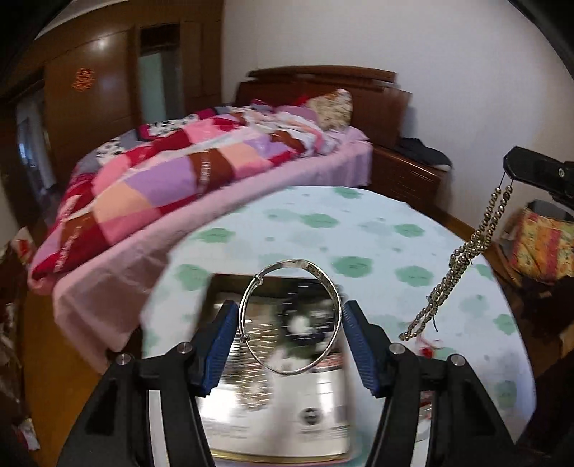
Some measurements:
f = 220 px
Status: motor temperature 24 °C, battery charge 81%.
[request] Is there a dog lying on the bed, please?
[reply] No, there is no dog on the bed.
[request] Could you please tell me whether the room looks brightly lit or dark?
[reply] Fairly brightly lit
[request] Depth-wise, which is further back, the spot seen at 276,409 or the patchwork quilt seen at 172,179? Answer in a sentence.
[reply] Looking at the spot seen at 276,409 and the patchwork quilt seen at 172,179, the one further back is the patchwork quilt.
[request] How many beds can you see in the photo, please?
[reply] One bed
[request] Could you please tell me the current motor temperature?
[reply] The motor temperature is 24 °C.
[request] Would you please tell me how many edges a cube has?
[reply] A cube has twelve edges.
